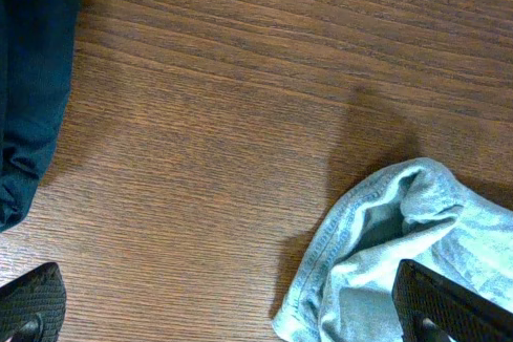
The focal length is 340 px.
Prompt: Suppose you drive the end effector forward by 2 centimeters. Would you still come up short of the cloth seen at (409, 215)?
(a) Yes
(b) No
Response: a

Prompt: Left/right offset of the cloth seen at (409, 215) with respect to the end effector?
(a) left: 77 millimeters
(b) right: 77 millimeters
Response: b

